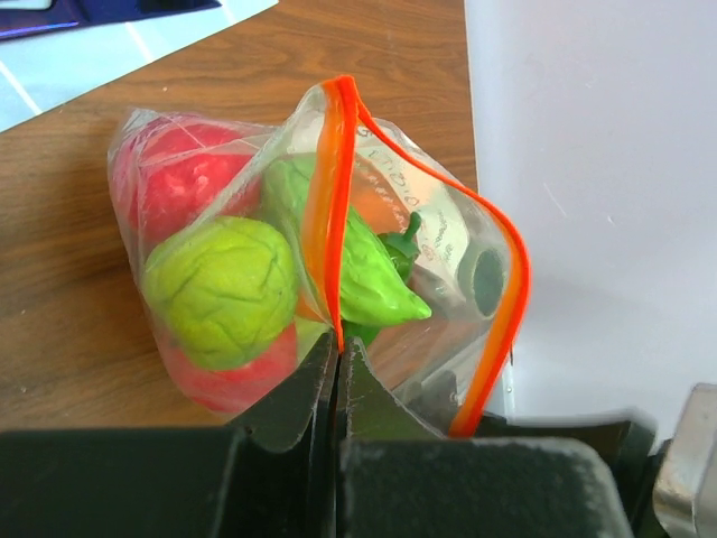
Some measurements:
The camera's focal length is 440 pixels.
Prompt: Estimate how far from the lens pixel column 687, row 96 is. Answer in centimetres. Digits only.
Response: 53.0

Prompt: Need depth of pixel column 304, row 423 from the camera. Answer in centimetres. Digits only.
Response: 7.6

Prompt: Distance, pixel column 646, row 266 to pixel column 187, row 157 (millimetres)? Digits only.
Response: 626

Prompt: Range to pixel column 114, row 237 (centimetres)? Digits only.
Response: 29.3

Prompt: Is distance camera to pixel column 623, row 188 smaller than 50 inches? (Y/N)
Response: Y

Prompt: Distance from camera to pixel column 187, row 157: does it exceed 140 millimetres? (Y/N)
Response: Y

